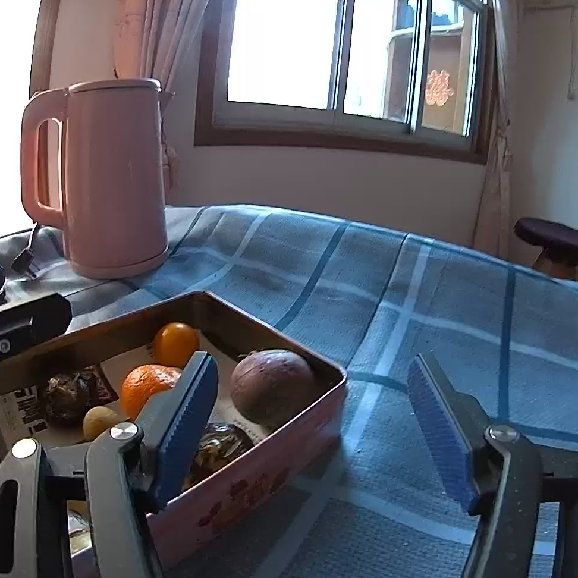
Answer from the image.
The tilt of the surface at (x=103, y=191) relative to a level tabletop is 83 degrees.
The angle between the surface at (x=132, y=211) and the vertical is 9 degrees.
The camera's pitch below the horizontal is 28 degrees.
